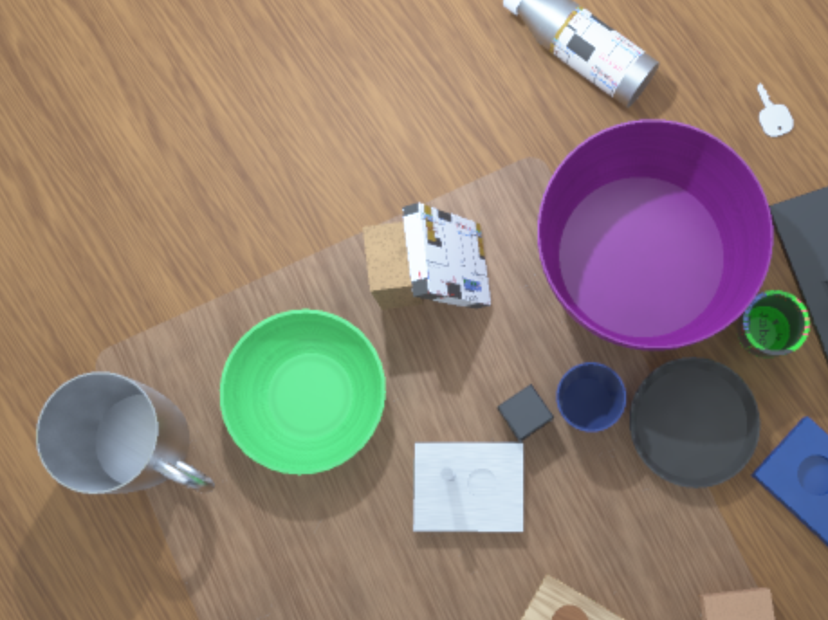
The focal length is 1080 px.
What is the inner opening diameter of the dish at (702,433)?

10.4 cm

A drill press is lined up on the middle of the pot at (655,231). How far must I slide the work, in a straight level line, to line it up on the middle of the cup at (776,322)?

12.0 cm

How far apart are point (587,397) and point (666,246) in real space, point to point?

14.8 cm

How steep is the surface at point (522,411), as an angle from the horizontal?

0°

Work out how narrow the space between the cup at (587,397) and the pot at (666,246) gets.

1.9 cm

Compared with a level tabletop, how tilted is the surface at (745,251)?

74°

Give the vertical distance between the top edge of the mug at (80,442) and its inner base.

10.1 cm

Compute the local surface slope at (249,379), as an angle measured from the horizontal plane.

47°

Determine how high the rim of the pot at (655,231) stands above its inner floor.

8.4 cm

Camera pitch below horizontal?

79°

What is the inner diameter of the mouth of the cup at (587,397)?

5.2 cm

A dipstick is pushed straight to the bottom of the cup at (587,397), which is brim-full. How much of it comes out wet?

4.6 cm

